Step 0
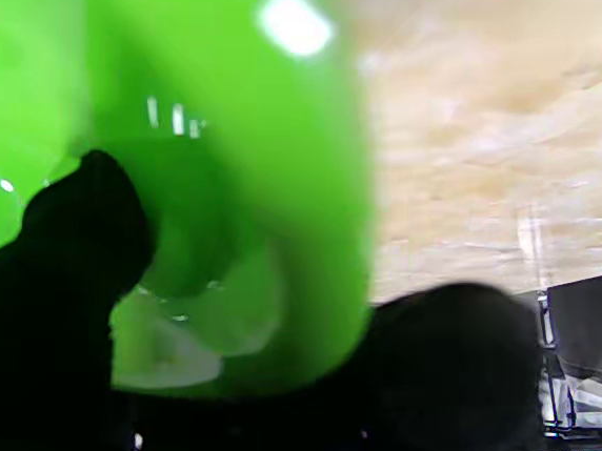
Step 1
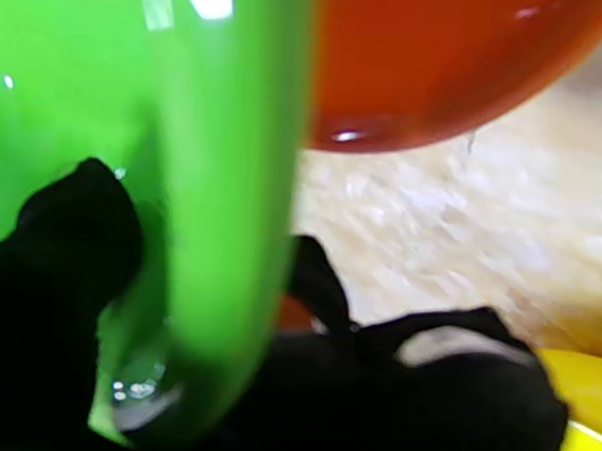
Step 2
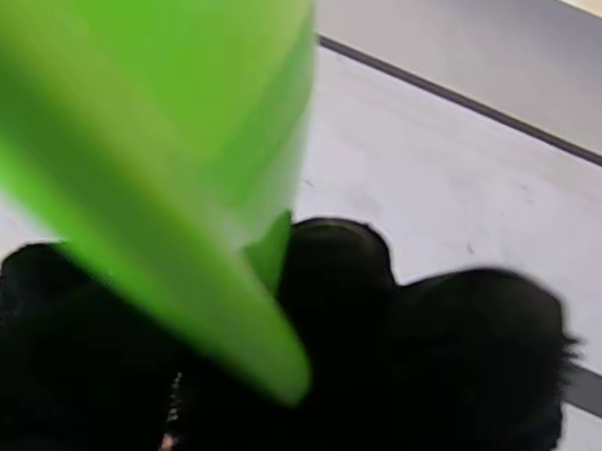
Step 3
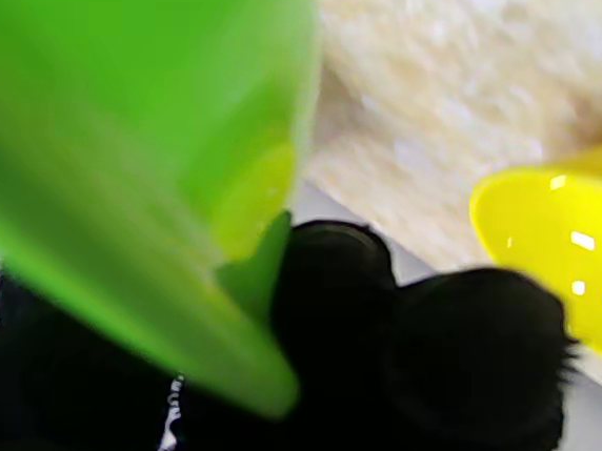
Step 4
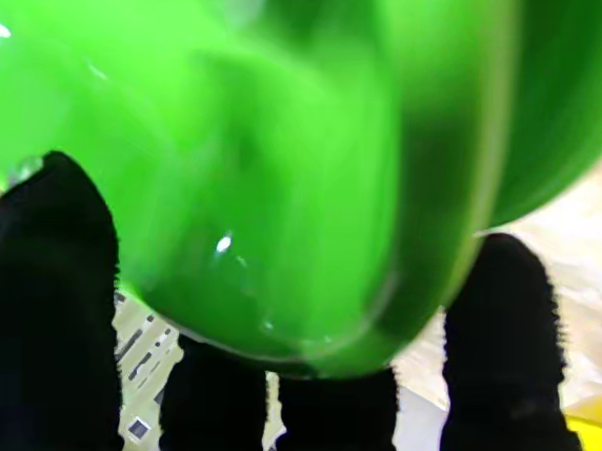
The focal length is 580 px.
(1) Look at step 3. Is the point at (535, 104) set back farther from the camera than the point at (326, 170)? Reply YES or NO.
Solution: NO
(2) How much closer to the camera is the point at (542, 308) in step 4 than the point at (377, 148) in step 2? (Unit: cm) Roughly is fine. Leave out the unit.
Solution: 42
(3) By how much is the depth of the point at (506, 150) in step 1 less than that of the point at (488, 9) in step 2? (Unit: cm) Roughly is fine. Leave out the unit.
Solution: 34
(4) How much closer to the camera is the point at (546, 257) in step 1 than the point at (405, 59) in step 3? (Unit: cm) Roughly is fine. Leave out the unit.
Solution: 10
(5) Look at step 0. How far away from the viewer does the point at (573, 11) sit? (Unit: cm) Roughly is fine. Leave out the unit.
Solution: 16
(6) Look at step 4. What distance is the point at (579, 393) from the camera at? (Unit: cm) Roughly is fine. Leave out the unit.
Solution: 30
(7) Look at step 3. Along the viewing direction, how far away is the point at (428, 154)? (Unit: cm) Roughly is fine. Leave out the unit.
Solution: 37
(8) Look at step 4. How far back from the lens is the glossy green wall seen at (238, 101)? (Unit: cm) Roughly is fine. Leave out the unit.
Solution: 13
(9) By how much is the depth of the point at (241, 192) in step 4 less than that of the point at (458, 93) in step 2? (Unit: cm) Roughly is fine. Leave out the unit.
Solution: 40
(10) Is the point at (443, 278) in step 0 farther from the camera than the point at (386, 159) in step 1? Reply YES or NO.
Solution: YES
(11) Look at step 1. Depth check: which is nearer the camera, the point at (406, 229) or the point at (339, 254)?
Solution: point at (406, 229)
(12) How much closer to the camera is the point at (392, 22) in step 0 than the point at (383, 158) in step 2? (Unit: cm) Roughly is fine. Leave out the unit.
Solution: 38
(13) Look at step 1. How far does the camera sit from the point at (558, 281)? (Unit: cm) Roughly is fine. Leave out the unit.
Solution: 22
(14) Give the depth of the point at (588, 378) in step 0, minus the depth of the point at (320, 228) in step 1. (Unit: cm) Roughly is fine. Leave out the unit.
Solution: 103
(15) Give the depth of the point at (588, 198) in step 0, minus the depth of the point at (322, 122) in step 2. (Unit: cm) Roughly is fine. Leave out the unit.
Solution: -22
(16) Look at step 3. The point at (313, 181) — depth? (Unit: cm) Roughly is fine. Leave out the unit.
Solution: 61
